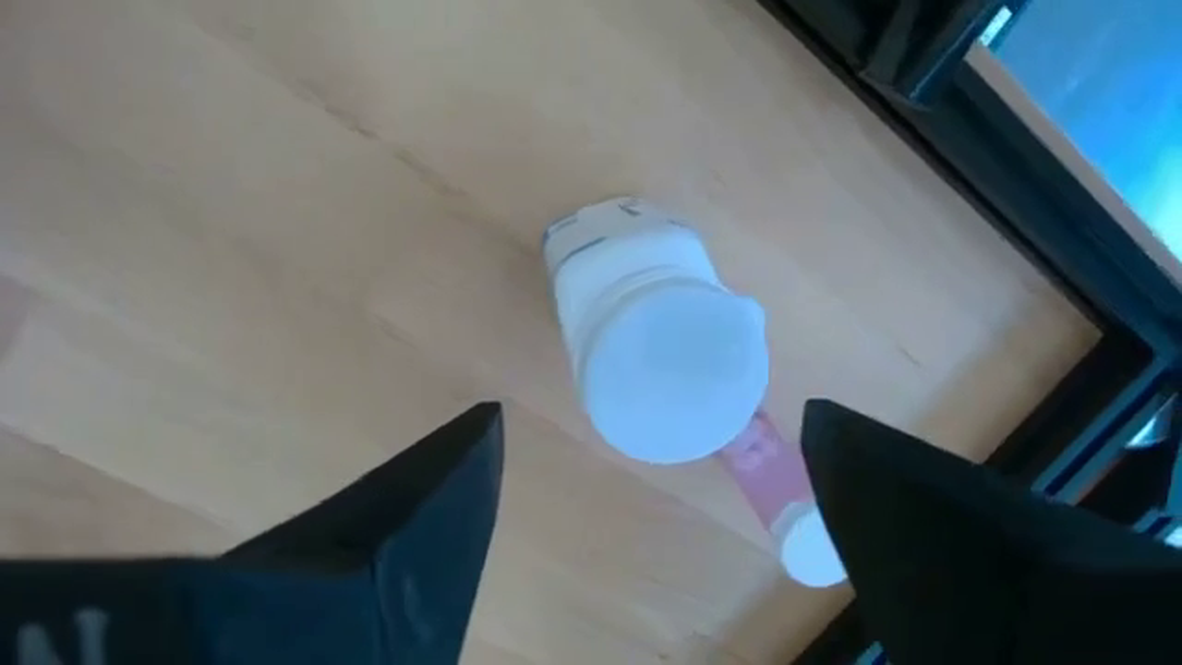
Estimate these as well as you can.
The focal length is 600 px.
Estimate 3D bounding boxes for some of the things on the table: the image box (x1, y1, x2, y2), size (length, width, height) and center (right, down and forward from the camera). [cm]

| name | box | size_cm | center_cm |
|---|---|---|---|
| white pill bottle | [543, 198, 768, 464] | [4.6, 3.9, 8.0] | [1.0, -0.7, 15.6] |

